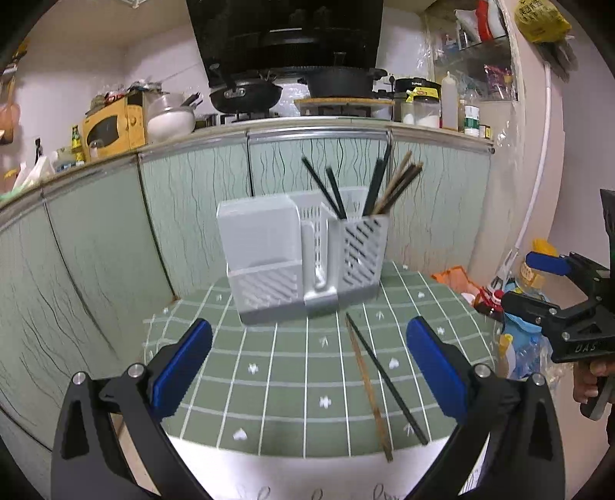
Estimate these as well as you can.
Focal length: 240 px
How wide does the white plastic utensil caddy measure?
Options: 15.2 centimetres | 6.4 centimetres | 23.5 centimetres | 9.8 centimetres
-> 23.5 centimetres
Which is closer to where the photo was taken from, the black chopstick at [411, 419] or the white plastic utensil caddy?
Options: the white plastic utensil caddy | the black chopstick
-> the black chopstick
What's the range from the camera to the wooden chopstick at [383, 434]?
Options: 10.5 centimetres | 20.1 centimetres
-> 20.1 centimetres
